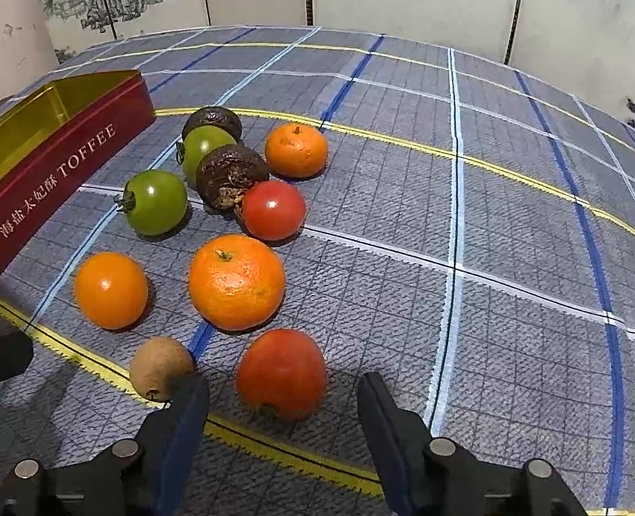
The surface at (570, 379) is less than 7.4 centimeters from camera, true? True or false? False.
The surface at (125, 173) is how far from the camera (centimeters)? 22.4 centimeters.
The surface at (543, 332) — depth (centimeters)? 14.7 centimeters.
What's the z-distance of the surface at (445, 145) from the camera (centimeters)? 24.5 centimeters.
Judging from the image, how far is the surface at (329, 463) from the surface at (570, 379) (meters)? 0.123 meters.
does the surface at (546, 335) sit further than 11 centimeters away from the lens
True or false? True.
